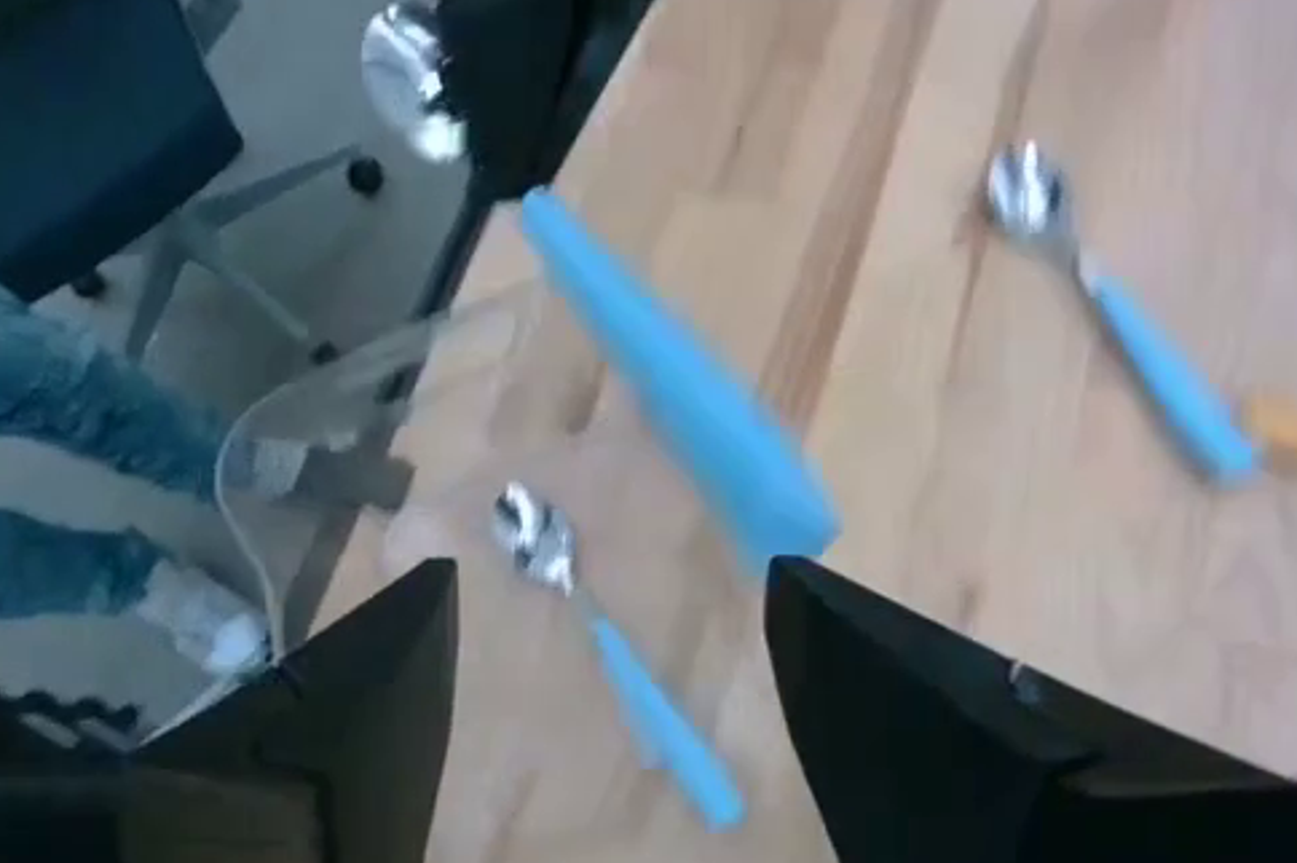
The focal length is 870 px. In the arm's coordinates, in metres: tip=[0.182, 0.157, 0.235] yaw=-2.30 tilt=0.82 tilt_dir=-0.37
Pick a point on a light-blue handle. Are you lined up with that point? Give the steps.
Light-blue handle: pixel (1193, 408)
Spot straight below the gripper: (790, 733)
Gap right in the picture ≈ 0.155 m
Gap up in the picture ≈ 0.107 m
Picture right, in the arm's axes = (cos(yaw), sin(yaw)) = (cos(-2.30), sin(-2.30)) = (-0.666, -0.746)
Picture up, in the arm's axes = (-sin(yaw), cos(yaw)) = (0.746, -0.666)
Move = gap right * picture right + gap up * picture up = 0.155 * (-0.666, -0.746) + 0.107 * (0.746, -0.666) = (-0.023, -0.187) m
Target = tip + move = (0.182, 0.157) + (-0.023, -0.187) = (0.159, -0.030) m
Distance to move = sqrt((-0.023)^2 + (-0.187)^2) = 0.188 m
Lined up (within 0.02 m)? 0.188 >= 0.02, so no
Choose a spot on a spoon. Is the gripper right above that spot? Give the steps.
Spoon: pixel (1025, 180)
Spot straight below the gripper: (790, 733)
Gap right in the picture ≈ 0.121 m
Gap up in the picture ≈ 0.216 m
Picture right, in the arm's axes = (cos(yaw), sin(yaw)) = (cos(-2.30), sin(-2.30)) = (-0.666, -0.746)
Picture up, in the arm's axes = (-sin(yaw), cos(yaw)) = (0.746, -0.666)
Move = gap right * picture right + gap up * picture up = 0.121 * (-0.666, -0.746) + 0.216 * (0.746, -0.666) = (0.081, -0.234) m
Target = tip + move = (0.182, 0.157) + (0.081, -0.234) = (0.263, -0.077) m
Distance to move = sqrt(0.081^2 + (-0.234)^2) = 0.248 m
Lined up (within 0.02 m)? 0.248 >= 0.02, so no
